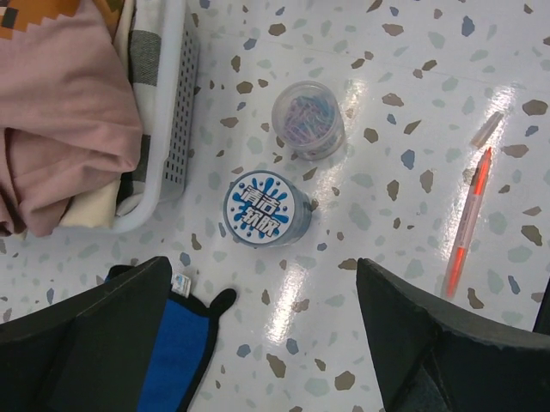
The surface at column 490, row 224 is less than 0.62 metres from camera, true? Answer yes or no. Yes
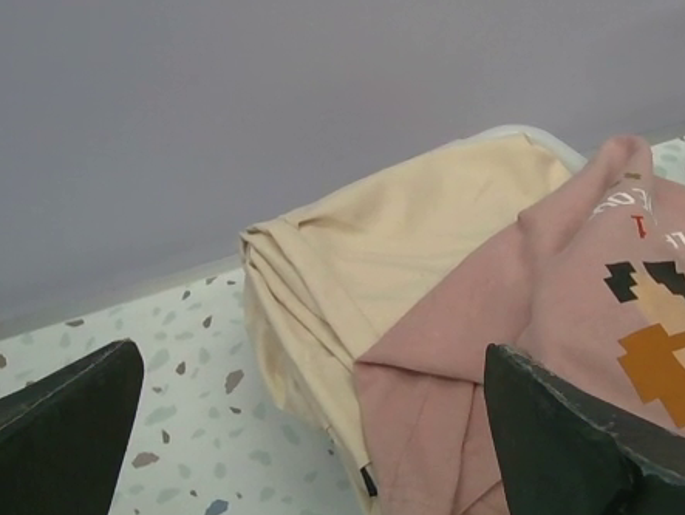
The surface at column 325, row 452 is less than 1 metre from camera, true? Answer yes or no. Yes
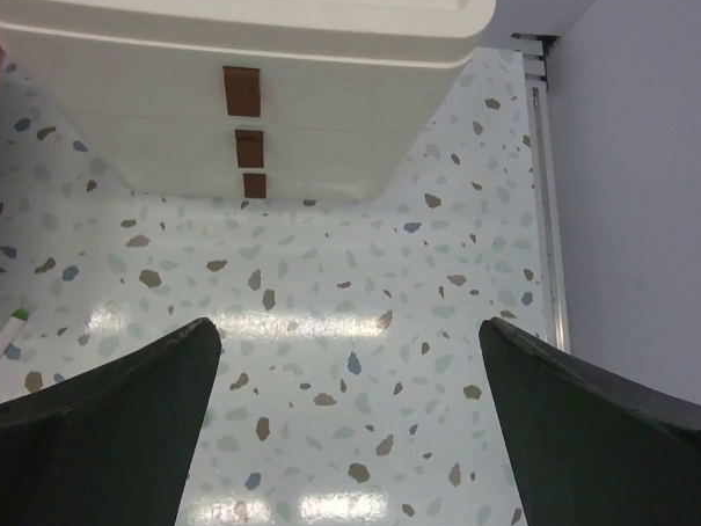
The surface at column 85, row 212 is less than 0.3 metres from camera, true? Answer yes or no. No
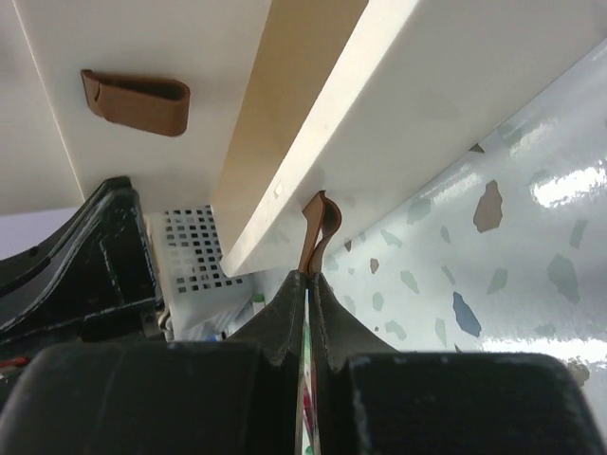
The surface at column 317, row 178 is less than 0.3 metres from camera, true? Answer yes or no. Yes
